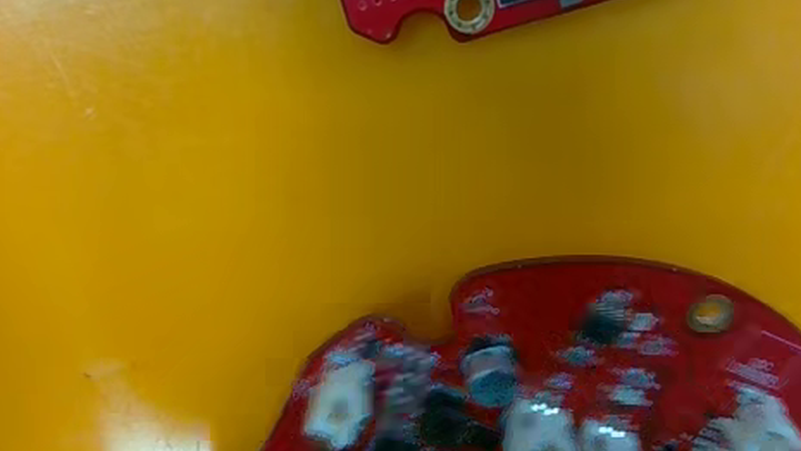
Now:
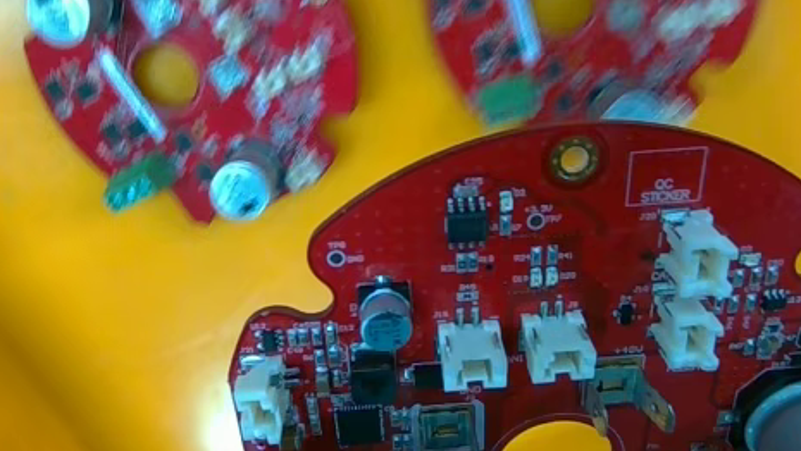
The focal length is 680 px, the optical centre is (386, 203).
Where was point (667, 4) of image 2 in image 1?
out of view
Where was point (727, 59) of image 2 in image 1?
out of view
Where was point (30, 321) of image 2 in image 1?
out of view
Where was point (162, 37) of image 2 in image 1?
out of view
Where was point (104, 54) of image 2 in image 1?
out of view
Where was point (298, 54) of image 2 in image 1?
out of view
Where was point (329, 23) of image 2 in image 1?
out of view
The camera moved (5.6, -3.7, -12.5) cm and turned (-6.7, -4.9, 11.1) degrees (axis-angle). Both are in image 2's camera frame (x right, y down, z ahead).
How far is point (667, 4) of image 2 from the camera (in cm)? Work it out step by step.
Match in image 1: out of view, so can't triangulate
Estimated depth ≈ 18.4 cm
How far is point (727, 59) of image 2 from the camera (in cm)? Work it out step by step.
Match in image 1: out of view, so can't triangulate
Estimated depth ≈ 19.1 cm
